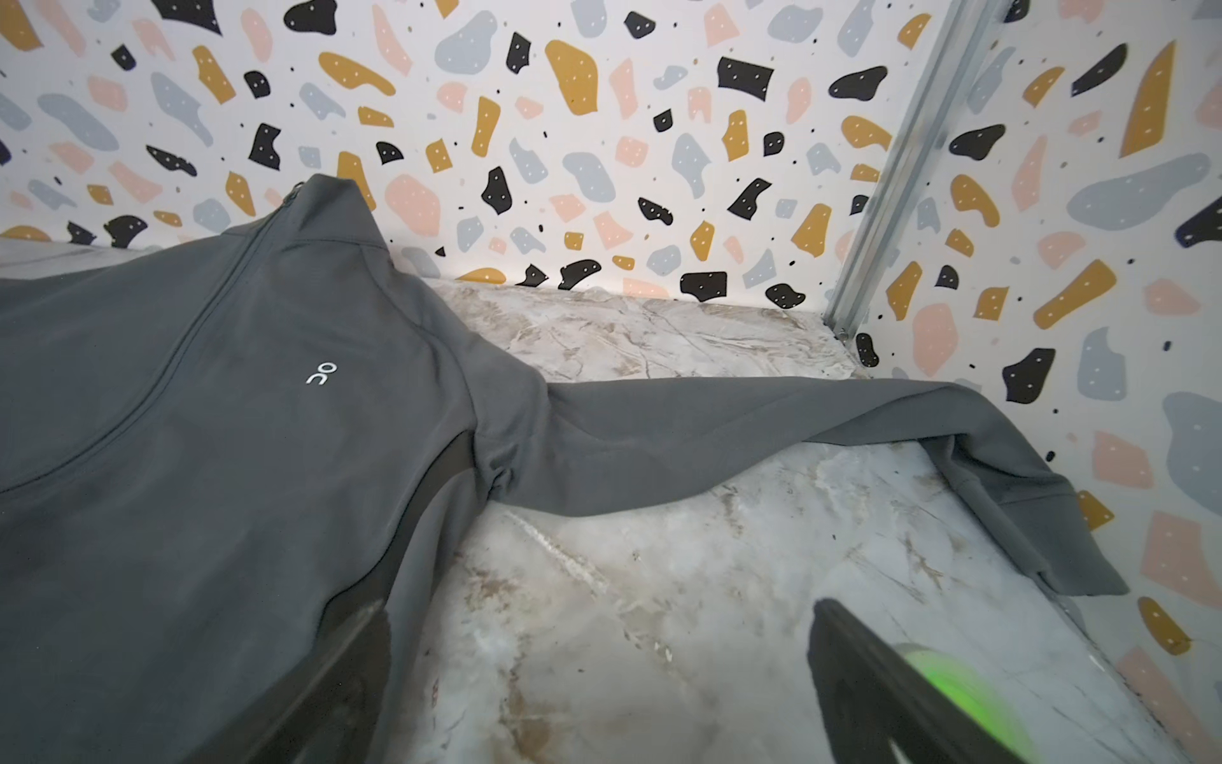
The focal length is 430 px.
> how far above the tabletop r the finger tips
10.5 cm
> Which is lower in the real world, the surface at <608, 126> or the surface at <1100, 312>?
the surface at <1100, 312>
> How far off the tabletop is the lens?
20.0 cm
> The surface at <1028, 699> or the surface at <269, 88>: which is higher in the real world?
the surface at <269, 88>
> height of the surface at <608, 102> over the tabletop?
16.5 cm
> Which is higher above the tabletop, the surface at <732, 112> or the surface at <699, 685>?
the surface at <732, 112>
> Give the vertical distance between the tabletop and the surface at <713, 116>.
16.4 cm
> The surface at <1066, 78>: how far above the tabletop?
22.0 cm
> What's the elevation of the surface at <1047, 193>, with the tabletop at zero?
15.6 cm
